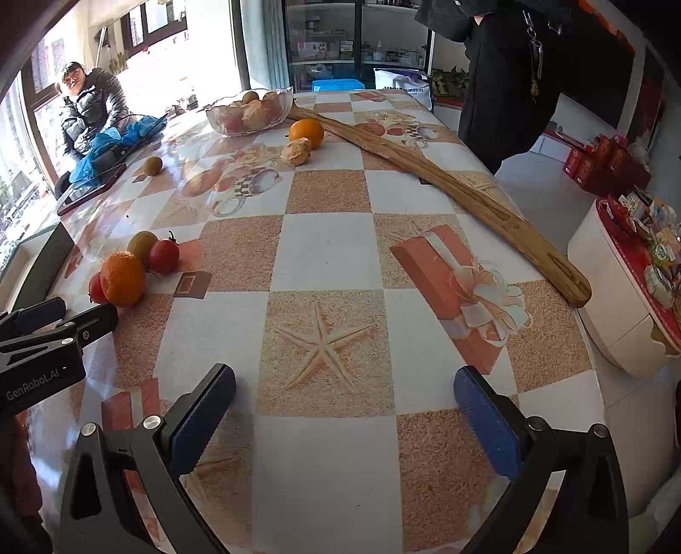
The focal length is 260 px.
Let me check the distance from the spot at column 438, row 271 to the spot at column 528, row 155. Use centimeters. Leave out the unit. 233
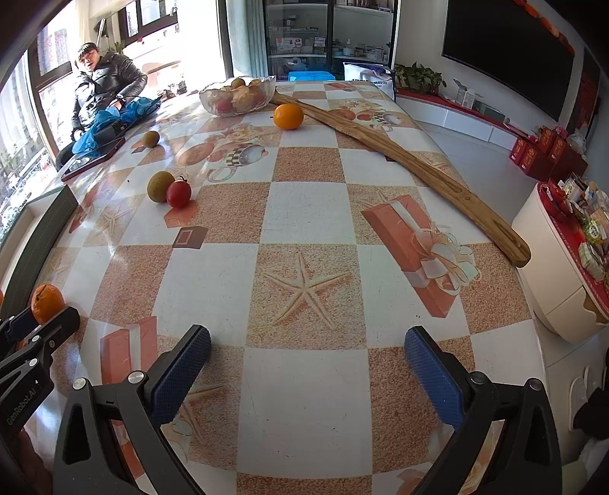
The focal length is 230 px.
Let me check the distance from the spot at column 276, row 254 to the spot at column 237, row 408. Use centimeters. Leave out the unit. 9
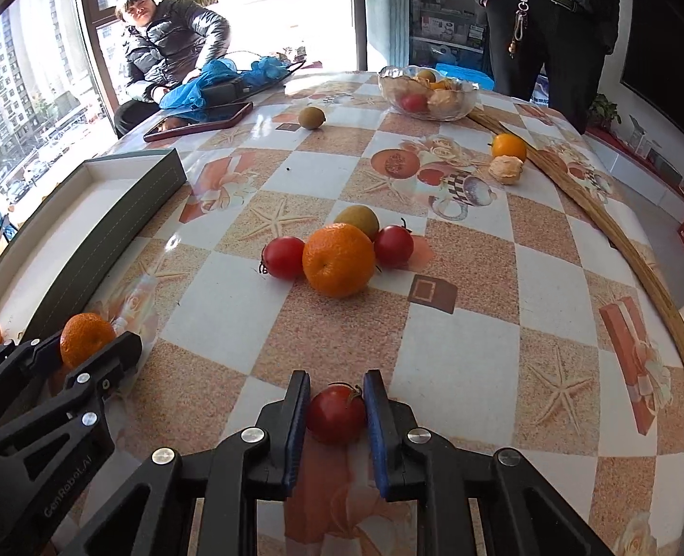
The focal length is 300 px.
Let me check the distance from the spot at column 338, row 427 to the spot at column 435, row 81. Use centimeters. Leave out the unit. 39
